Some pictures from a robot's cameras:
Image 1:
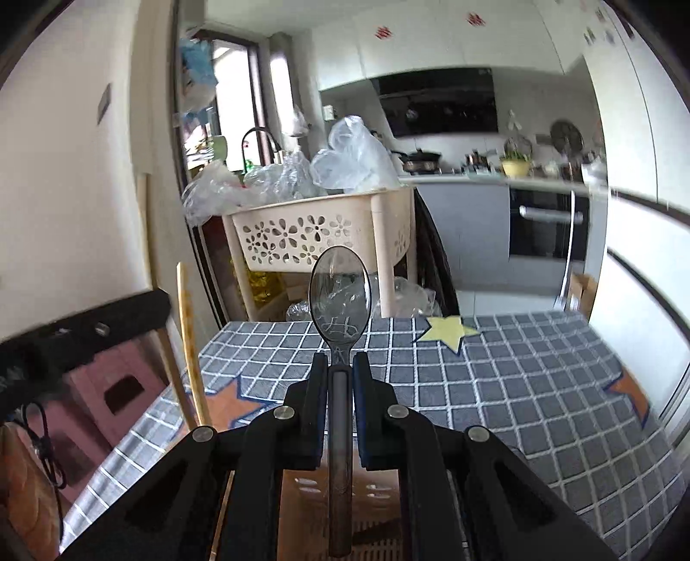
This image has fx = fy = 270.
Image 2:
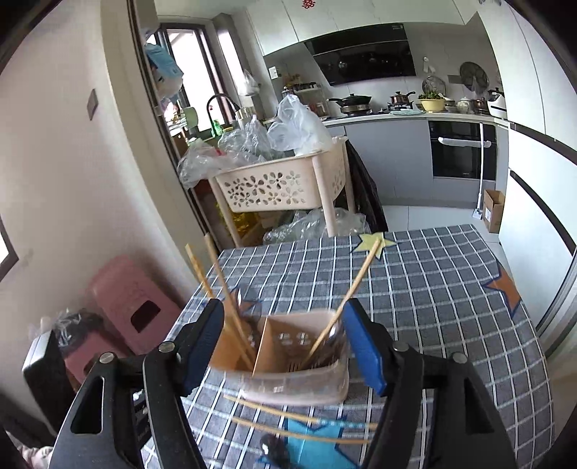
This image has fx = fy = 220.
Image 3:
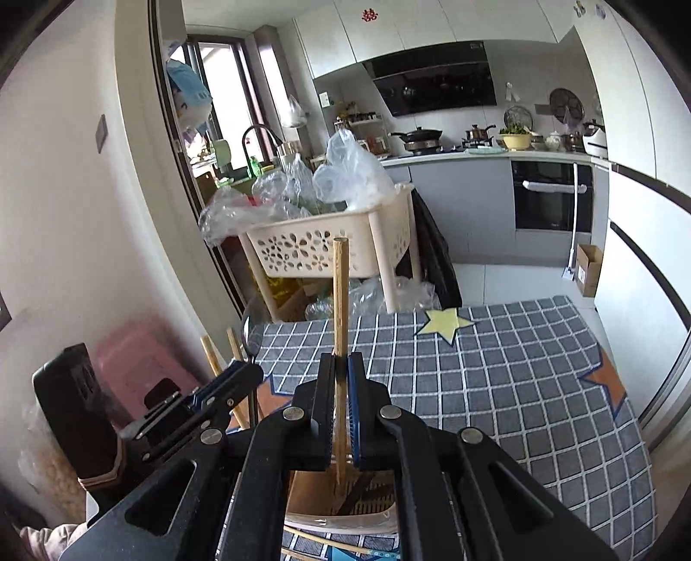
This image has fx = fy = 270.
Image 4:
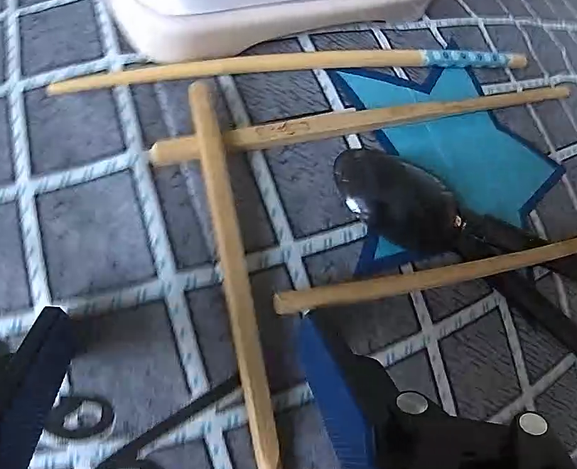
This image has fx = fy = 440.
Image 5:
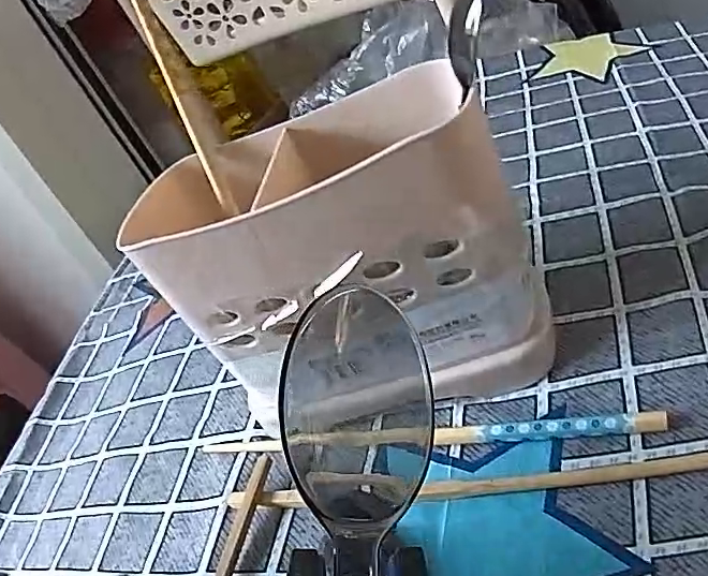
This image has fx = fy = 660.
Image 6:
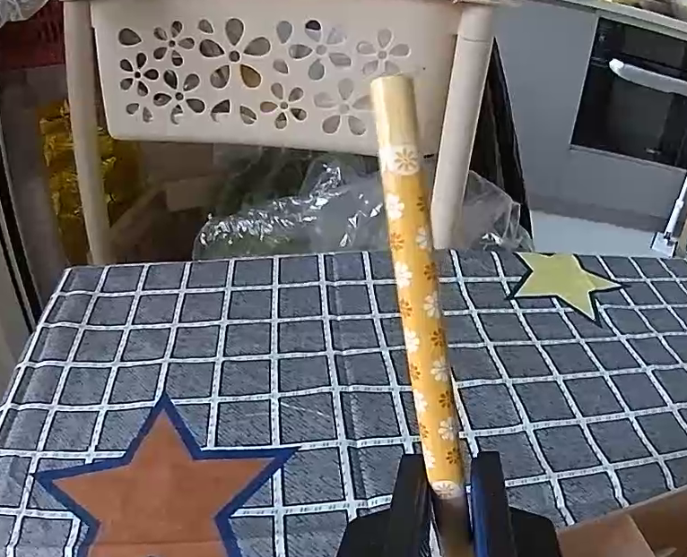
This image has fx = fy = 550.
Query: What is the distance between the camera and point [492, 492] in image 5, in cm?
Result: 24.9 cm
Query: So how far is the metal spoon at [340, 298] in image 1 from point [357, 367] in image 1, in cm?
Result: 3.8 cm
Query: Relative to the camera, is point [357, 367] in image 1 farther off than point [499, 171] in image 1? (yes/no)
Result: no
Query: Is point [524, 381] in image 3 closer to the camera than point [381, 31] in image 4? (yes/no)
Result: no
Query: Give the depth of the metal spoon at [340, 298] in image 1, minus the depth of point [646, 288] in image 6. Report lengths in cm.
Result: -33.3 cm
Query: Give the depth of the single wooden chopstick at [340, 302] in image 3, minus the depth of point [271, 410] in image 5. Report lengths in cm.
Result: -18.8 cm
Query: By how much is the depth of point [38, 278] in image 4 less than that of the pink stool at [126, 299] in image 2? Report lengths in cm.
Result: 71.7 cm
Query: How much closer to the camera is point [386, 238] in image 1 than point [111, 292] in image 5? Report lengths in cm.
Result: 14.4 cm
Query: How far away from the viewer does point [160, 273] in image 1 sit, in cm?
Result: 53.6 cm
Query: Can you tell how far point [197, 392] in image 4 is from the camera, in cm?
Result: 11.7 cm
